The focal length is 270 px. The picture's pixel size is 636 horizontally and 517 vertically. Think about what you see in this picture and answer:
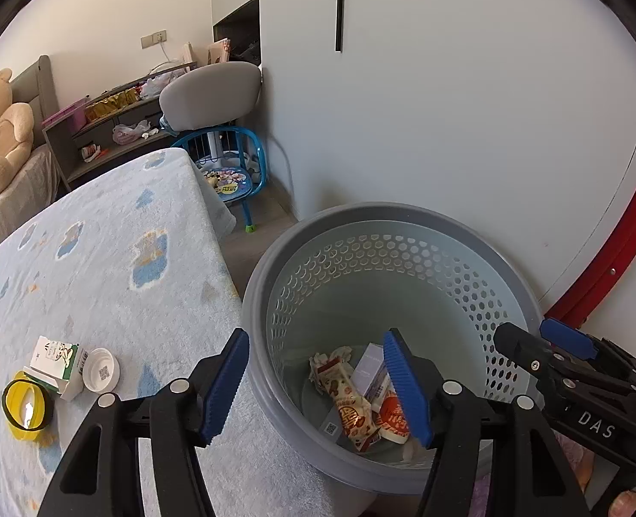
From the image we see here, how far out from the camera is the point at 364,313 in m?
0.363

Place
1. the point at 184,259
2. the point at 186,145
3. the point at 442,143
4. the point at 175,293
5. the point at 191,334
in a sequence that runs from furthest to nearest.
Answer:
the point at 186,145, the point at 442,143, the point at 184,259, the point at 175,293, the point at 191,334

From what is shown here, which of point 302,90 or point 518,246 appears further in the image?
point 302,90

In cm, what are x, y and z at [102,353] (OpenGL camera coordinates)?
(-18.7, -7.9, -16.1)

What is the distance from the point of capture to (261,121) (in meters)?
0.949

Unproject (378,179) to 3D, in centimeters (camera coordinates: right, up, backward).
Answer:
(11.6, 15.2, -48.4)

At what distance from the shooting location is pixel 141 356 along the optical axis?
0.171 m

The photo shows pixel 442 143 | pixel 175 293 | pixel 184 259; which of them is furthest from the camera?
pixel 442 143

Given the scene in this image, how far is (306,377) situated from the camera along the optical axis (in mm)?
362

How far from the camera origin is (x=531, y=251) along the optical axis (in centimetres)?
24.7

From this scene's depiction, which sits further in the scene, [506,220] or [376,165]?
[376,165]

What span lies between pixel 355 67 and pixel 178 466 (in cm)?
55.1

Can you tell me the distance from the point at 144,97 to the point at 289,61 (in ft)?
3.725

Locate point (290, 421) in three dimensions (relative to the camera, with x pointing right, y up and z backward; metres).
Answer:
(-0.014, -0.086, -0.120)

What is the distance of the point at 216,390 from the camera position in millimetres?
71

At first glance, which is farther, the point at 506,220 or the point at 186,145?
the point at 186,145

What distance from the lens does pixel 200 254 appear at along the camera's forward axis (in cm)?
25.0

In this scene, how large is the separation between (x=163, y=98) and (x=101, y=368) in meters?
0.831

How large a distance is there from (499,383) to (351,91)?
1.718 feet

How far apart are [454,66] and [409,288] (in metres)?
0.307

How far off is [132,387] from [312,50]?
68.4 cm

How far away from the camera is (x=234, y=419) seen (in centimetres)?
14.6

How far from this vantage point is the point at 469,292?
10.62 inches
